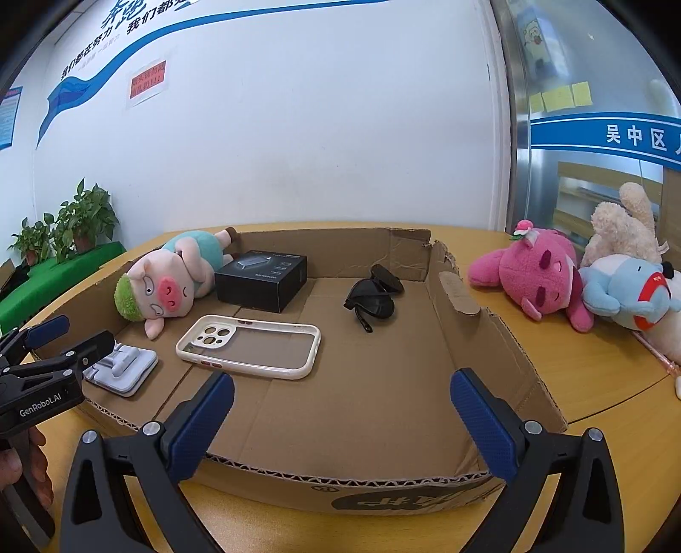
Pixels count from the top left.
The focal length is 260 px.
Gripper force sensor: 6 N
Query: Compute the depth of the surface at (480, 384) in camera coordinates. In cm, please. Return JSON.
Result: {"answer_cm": 9}
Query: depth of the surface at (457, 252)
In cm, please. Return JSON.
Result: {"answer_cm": 56}
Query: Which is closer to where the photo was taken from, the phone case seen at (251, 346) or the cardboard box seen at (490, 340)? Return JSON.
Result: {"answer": "cardboard box"}
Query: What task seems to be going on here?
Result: Picking up or sorting small items with grippers
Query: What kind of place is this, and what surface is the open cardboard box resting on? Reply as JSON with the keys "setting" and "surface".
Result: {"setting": "indoor office-like room", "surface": "yellow-brown wooden table"}
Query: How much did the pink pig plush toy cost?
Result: I can't tell what the pig plush toy cost from a photo.
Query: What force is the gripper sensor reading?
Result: The gripper force sensor reads 6 N.
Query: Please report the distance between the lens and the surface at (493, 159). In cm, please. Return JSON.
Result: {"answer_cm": 71}
